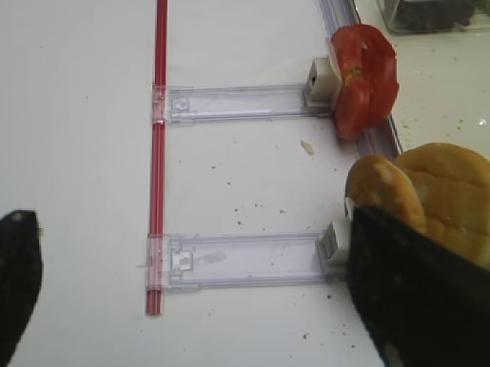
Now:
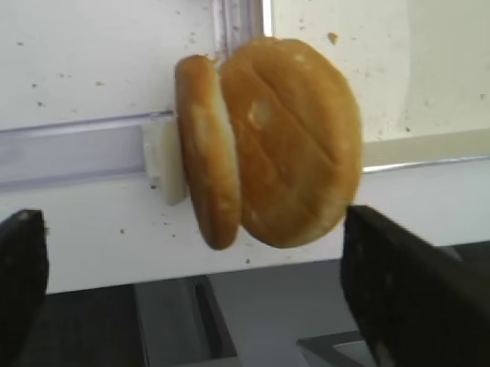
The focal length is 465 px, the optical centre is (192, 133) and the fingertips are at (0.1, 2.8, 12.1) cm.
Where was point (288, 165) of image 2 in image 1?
[452, 213]
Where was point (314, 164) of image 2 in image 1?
[471, 198]
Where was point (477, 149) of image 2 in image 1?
out of view
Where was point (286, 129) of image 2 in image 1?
[443, 190]
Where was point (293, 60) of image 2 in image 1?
[435, 146]
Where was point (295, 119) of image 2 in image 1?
[448, 179]
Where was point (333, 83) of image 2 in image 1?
[469, 148]
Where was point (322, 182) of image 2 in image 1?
[482, 205]
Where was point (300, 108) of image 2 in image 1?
[449, 170]
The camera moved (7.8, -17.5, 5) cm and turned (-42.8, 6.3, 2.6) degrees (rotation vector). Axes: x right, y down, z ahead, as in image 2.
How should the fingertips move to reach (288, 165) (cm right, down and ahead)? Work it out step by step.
In image 1: (452, 213)
Lens distortion: small
Corrected for the turn = (452, 213) rotated by (42.8, -6.3, -2.6) degrees = (421, -177)
Disparity in y = -177 − 165 = -342 px
Pixels from centre = -177 − 133 = -310 px
Depth = (focal length × move down − pixels from centre × move ahead) / disparity = (465 × (-17.5) − (-310) × 5) / (-342) = (-8137.5 − (-1550)) / (-342) = -6587.5 / (-342) = 19.3 cm
Right of the camera = (x − centre x) × depth / focal length = (288 − 192) × 19.3 / 465 = 4.0 cm
Down from the camera = (y − centre y) × depth / focal length = (165 − 133) × 19.3 / 465 = 1.3 cm
Offset = (right, down, depth) − fingertips = (4.0, 1.3, 19.3) − (0.1, 2.8, 12.1) = (3.9, -1.5, 7.2) cm
If I closed now, would that point be between the fingertips? no
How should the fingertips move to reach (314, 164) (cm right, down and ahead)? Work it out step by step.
In image 1: (471, 198)
Lens distortion: small
Corrected for the turn = (471, 198) rotated by (42.8, -6.3, -2.6) degrees = (448, -198)
Disparity in y = -198 − 164 = -362 px
Pixels from centre = -198 − 133 = -331 px
Depth = (focal length × move down − pixels from centre × move ahead) / disparity = (465 × (-17.5) − (-331) × 5) / (-362) = (-8137.5 − (-1655)) / (-362) = -6482.5 / (-362) = 17.9 cm
Right of the camera = (x − centre x) × depth / focal length = (314 − 192) × 17.9 / 465 = 4.7 cm
Down from the camera = (y − centre y) × depth / focal length = (164 − 133) × 17.9 / 465 = 1.2 cm
Offset = (right, down, depth) − fingertips = (4.7, 1.2, 17.9) − (0.1, 2.8, 12.1) = (4.6, -1.6, 5.8) cm
If I closed now, would that point be between the fingertips? no
